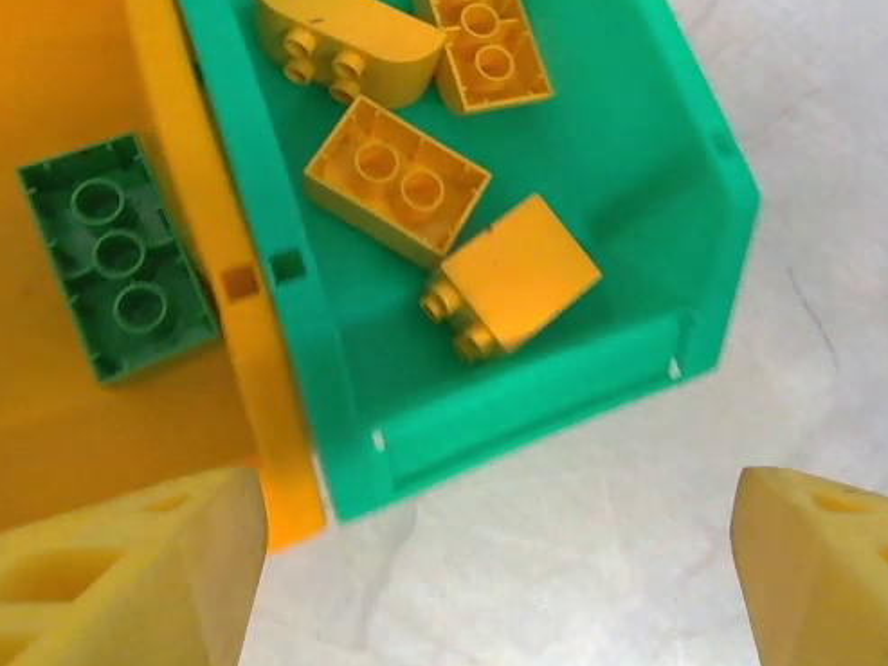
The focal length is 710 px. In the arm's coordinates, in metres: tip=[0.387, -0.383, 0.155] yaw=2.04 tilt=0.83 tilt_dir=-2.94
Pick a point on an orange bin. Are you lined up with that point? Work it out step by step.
Orange bin: pixel (36, 22)
Spot straight below the gripper: (397, 498)
Gap right in the image ≈ -0.105 m
Gap up in the image ≈ 0.126 m
Image right, in the arm's axes = (cos(yaw), sin(yaw)) = (cos(2.04), sin(2.04)) = (-0.452, 0.892)
Image up, in the arm's axes = (-sin(yaw), cos(yaw)) = (-0.892, -0.452)
Move = gap right * image right + gap up * image up = -0.105 * (-0.452, 0.892) + 0.126 * (-0.892, -0.452) = (-0.065, -0.151) m
Goal = tip + move = (0.387, -0.383) + (-0.065, -0.151) = (0.322, -0.534) m
Distance to move = sqrt((-0.065)^2 + (-0.151)^2) = 0.164 m
Lined up (within 0.02 m)? 0.164 >= 0.02, so no
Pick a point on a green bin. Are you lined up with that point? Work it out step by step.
Green bin: pixel (649, 148)
Spot straight below the gripper: (397, 498)
Gap right in the image ≈ 0.068 m
Gap up in the image ≈ 0.096 m
Image right, in the arm's axes = (cos(yaw), sin(yaw)) = (cos(2.04), sin(2.04)) = (-0.452, 0.892)
Image up, in the arm's axes = (-sin(yaw), cos(yaw)) = (-0.892, -0.452)
Move = gap right * image right + gap up * image up = 0.068 * (-0.452, 0.892) + 0.096 * (-0.892, -0.452) = (-0.116, 0.017) m
Goal = tip + move = (0.387, -0.383) + (-0.116, 0.017) = (0.271, -0.366) m
Distance to move = sqrt((-0.116)^2 + 0.017^2) = 0.117 m
Lined up (within 0.02 m)? 0.117 >= 0.02, so no
